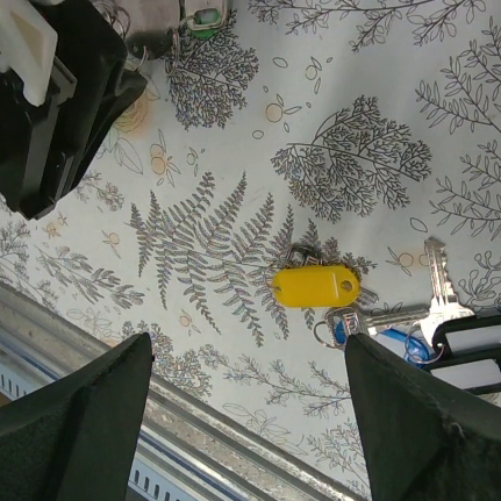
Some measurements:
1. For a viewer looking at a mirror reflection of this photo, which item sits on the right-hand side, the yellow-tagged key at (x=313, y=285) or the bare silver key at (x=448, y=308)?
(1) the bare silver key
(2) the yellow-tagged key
2
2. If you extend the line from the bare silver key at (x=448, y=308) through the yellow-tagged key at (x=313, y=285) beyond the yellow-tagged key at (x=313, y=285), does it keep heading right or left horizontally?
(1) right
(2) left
2
